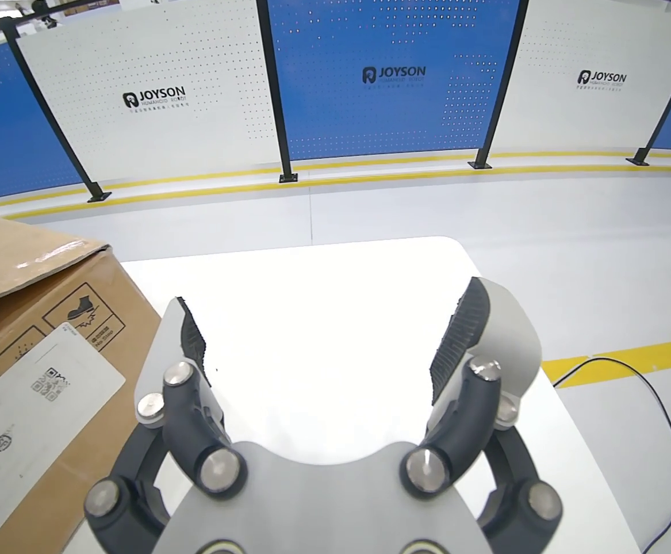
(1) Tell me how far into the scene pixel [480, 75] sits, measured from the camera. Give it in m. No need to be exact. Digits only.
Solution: 1.69
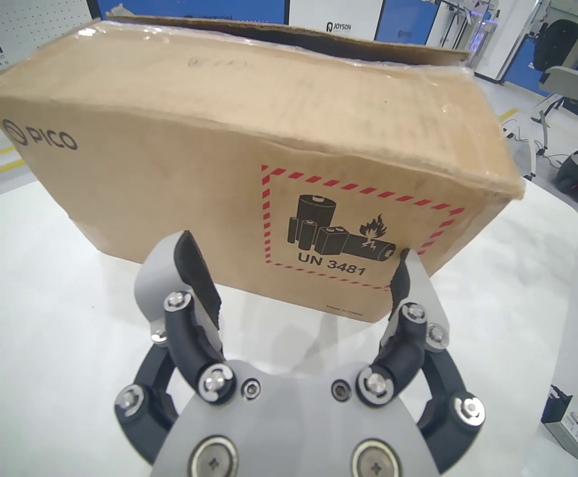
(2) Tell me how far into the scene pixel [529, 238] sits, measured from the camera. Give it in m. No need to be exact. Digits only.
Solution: 0.34
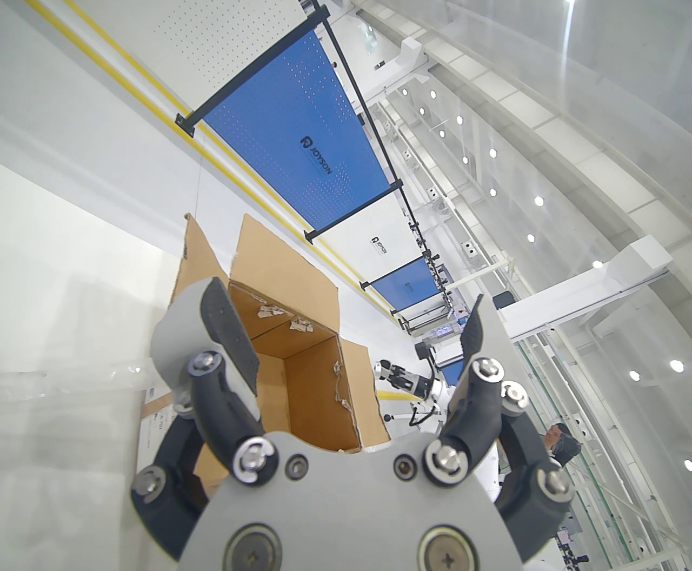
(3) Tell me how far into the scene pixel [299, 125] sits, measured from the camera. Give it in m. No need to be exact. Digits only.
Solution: 1.92
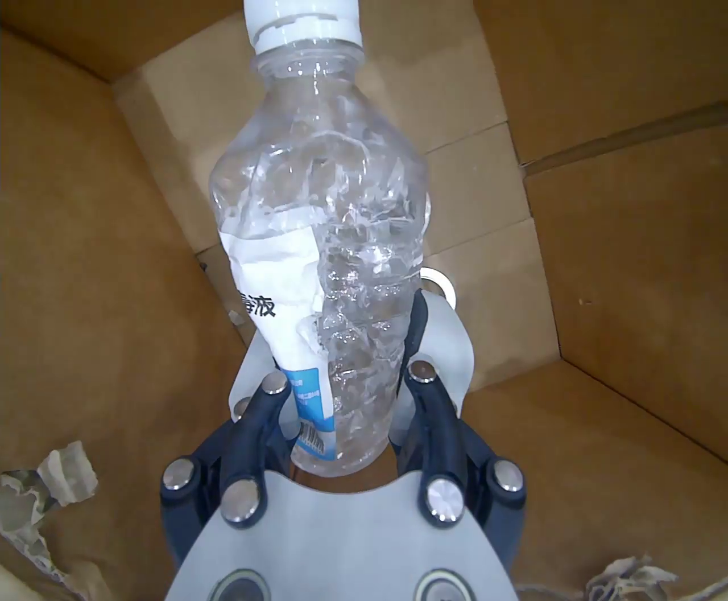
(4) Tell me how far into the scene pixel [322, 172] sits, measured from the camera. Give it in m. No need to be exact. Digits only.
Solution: 0.07
